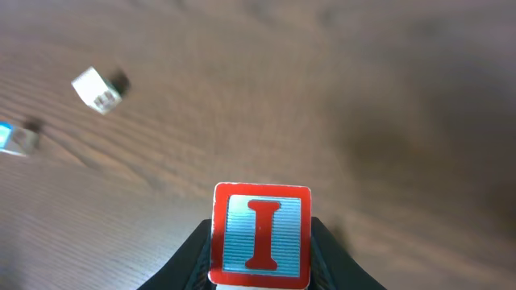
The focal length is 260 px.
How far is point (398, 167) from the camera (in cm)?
24.8
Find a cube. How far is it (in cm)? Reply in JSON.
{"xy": [18, 138], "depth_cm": 30.3}
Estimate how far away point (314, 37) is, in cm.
30.4
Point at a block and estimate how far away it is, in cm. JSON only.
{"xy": [262, 212], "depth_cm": 7.8}
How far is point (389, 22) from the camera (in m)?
0.296
